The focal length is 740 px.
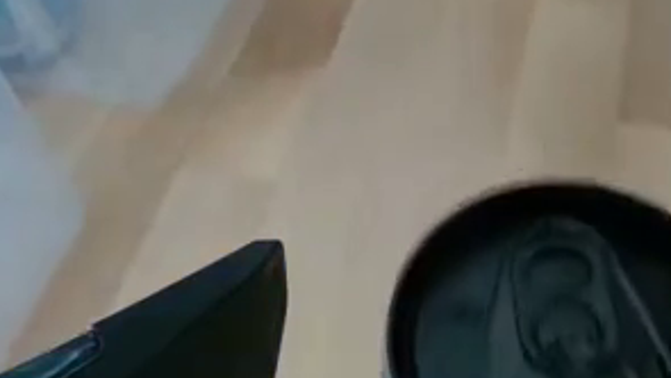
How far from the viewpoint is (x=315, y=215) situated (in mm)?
312

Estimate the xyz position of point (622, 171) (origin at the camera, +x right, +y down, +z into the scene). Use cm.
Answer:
(12.2, -0.7, 30.1)

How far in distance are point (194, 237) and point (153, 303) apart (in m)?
0.230

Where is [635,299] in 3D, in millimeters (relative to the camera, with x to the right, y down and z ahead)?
(46, 17, 109)

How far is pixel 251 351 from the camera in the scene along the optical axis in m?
0.096

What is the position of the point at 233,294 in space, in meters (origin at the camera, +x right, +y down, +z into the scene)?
(-0.012, 0.012, 0.089)

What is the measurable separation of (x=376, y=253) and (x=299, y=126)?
0.077 metres

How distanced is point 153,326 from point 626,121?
28.2 cm

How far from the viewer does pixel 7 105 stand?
0.874ft

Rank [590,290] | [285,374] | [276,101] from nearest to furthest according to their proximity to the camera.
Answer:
[590,290]
[285,374]
[276,101]

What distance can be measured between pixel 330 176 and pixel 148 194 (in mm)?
79

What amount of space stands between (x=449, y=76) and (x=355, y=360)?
145 mm

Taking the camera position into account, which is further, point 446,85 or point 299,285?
point 446,85

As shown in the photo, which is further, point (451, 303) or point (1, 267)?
point (1, 267)

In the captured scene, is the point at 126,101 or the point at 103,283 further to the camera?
the point at 126,101

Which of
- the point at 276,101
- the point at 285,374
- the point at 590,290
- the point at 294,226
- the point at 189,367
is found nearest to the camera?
the point at 189,367

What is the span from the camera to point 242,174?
1.080 ft

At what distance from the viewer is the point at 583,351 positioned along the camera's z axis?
106 millimetres

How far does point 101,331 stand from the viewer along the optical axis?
0.266 ft

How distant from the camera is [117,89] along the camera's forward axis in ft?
1.172

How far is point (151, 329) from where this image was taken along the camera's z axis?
80mm

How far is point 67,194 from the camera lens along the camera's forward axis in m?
0.317

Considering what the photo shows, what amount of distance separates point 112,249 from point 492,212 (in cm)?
23.2
